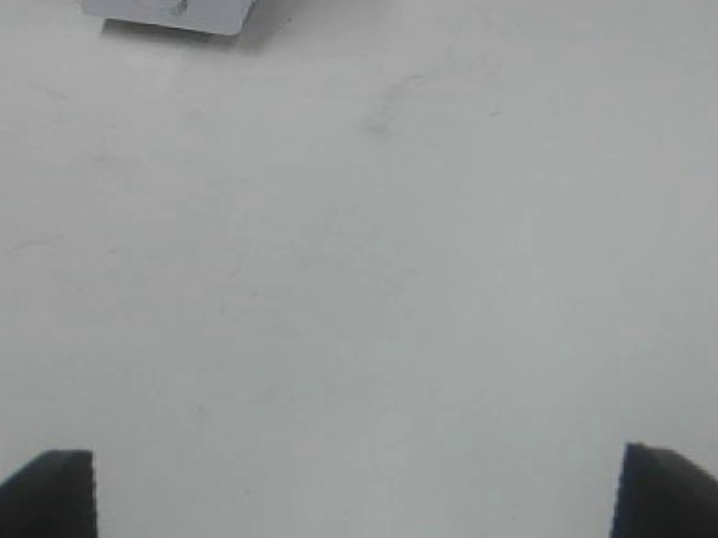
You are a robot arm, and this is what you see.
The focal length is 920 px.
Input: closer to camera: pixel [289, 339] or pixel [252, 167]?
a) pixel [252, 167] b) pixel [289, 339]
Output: b)
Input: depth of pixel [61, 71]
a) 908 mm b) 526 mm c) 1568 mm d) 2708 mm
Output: b)
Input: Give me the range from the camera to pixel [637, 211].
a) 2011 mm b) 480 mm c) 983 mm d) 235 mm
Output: b)
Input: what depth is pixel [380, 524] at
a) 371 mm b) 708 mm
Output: a)
